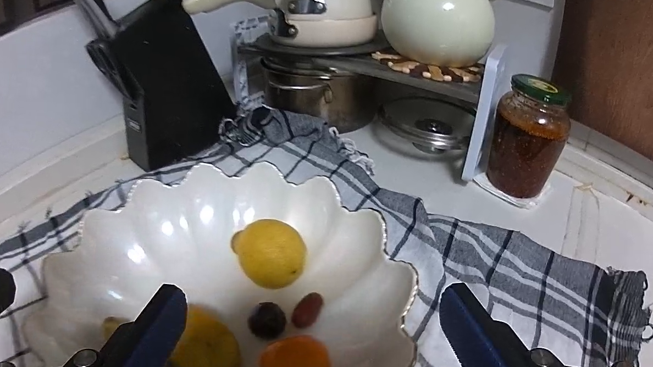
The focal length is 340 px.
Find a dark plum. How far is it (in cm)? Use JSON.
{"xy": [268, 320], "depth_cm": 23.6}
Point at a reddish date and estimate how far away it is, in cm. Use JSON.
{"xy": [308, 309], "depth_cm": 25.0}
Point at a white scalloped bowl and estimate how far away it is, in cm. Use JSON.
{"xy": [132, 253], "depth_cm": 28.6}
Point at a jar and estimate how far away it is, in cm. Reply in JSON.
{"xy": [528, 138], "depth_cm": 34.0}
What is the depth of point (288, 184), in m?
0.320
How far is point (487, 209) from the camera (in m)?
0.382
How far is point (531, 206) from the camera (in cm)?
37.6
